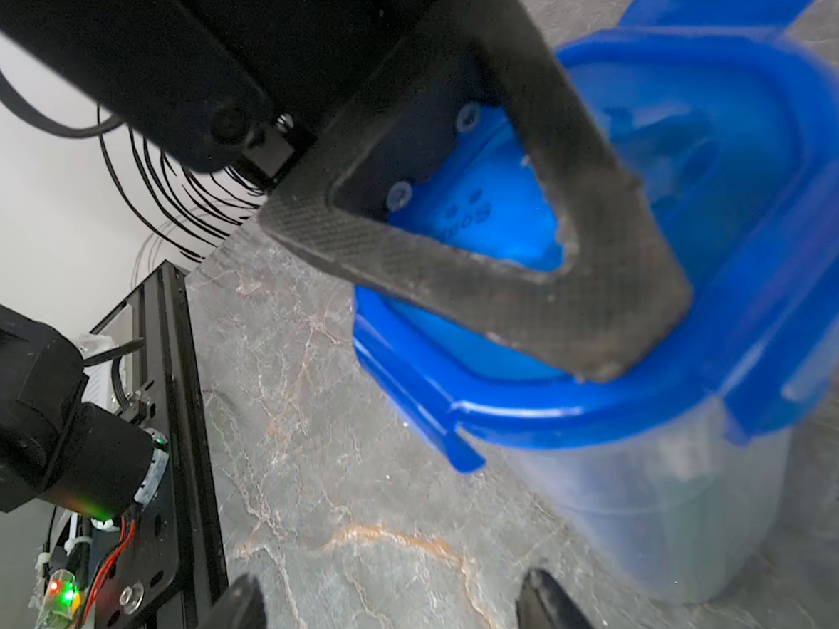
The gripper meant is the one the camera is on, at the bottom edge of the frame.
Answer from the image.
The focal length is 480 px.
Query: In the wrist camera image, does the gripper need to move up or down to point straight at the blue clip lid at column 759, row 194?
Result: up
Query: How far do I shift left or right to line up with the blue clip lid at column 759, row 194?
Result: 2.1 inches right
Query: How far forward until the jaws are level with the blue clip lid at column 759, row 194?
Result: roughly 0.3 inches
